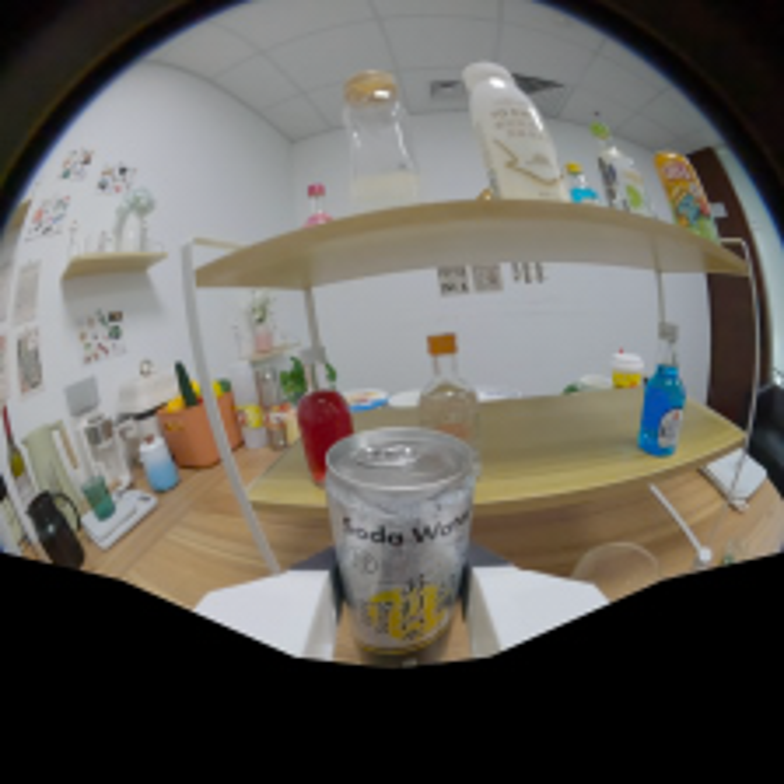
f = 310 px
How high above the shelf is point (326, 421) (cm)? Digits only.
5.2
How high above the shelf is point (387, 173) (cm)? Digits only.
20.0
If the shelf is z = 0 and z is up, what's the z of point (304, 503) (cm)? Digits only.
0.0
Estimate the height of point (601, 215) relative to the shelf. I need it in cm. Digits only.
16.5
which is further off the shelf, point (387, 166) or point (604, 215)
point (387, 166)
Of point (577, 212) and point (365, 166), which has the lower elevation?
point (577, 212)
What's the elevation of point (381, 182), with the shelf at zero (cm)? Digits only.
19.4
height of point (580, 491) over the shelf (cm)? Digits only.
0.0
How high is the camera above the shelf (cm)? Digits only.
12.1
